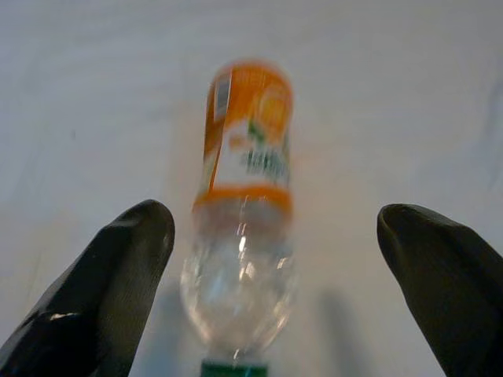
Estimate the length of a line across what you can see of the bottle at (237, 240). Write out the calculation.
Physical size ≈ 14.8 cm
Edge pixels: (237, 63), (237, 358)
Size in pixels = 358 − 63 = 295 px
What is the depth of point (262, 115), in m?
0.161
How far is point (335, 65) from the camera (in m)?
0.278
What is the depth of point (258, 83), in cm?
17.0
